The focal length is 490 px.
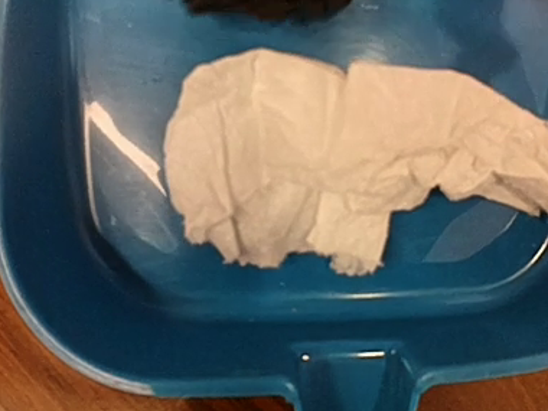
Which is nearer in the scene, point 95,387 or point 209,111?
point 209,111

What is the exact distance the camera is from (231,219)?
0.08 meters

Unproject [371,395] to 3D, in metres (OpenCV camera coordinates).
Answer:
(0.015, 0.031, 0.074)

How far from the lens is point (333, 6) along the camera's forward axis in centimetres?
8.1

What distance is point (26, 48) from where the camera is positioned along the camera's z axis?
74mm

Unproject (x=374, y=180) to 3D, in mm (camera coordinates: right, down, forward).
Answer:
(16, -4, 76)

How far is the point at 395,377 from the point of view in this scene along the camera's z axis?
0.240 ft

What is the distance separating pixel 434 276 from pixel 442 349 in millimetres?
20

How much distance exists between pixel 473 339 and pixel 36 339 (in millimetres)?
89

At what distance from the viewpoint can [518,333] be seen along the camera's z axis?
0.08 m

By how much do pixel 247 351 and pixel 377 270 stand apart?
3.0 cm

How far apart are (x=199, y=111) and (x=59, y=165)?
30mm

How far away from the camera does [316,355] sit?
0.07 metres

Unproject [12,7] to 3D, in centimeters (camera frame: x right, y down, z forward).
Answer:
(-4.4, -3.2, 6.9)

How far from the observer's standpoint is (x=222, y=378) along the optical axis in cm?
6.9

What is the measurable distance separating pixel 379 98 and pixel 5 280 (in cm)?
6.5

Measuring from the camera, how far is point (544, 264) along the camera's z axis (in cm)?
9.1

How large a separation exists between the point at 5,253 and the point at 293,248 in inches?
1.86

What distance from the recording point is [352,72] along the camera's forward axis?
0.07m
